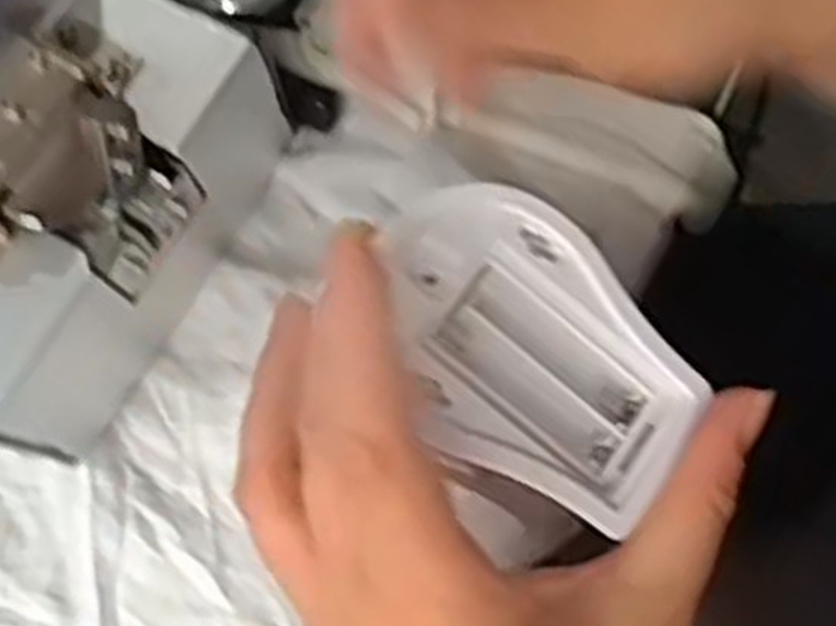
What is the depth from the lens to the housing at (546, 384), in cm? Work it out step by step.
Edges: (400, 212), (645, 514)
Actual span parallel to the image plane ~ 9.4 cm
Span in pixels = sqrt((645 - 400)**2 + (514 - 212)**2) = 389 px
Focal length ~ 1180 px
Distance = focal length * actual span / span in pixels = 1180 * 9.4 / 389 = 28.5 cm
